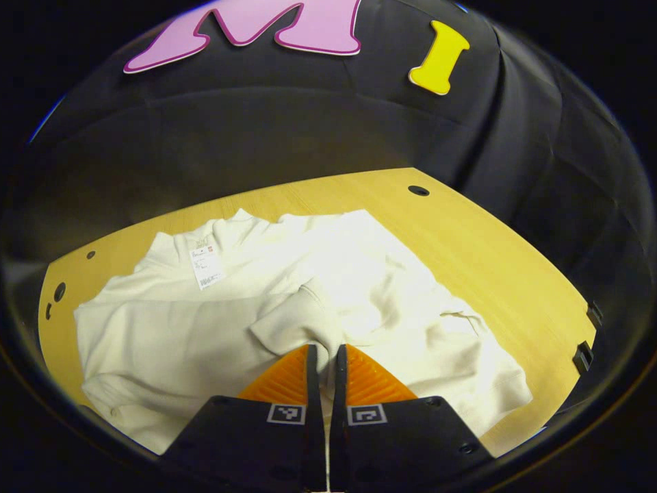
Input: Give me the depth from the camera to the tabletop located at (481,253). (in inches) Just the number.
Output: 12.8
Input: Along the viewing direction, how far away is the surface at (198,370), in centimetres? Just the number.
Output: 15.0
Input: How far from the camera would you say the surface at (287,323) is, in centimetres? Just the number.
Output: 15.8
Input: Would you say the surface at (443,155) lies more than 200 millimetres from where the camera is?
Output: yes
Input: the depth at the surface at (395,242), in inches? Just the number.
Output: 12.3
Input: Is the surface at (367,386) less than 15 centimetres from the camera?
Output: yes
